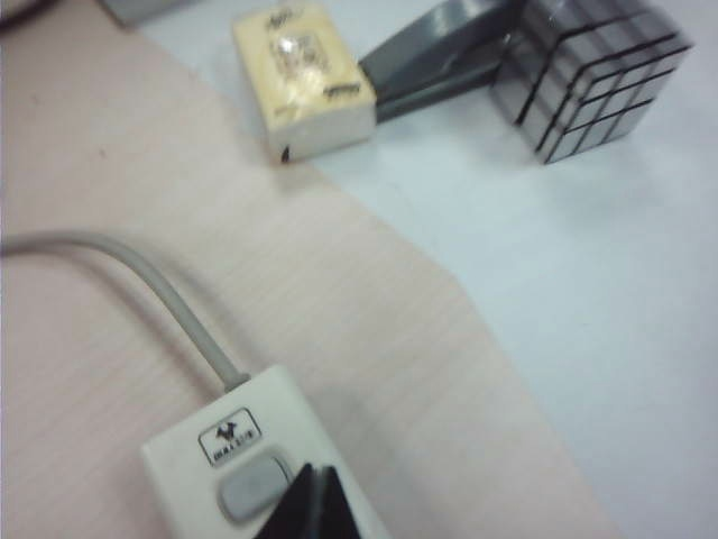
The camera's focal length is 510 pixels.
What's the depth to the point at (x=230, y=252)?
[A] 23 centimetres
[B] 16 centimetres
[A]

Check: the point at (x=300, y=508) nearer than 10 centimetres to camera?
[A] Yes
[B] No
[A]

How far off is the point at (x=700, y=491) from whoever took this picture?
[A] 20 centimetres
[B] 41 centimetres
[A]

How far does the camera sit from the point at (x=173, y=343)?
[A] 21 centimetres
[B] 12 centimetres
[A]

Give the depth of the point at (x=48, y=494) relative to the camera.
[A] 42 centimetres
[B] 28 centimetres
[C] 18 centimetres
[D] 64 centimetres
[C]

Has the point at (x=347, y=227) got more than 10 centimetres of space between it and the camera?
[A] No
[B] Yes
[B]

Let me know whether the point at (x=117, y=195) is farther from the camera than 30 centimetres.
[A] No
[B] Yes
[A]

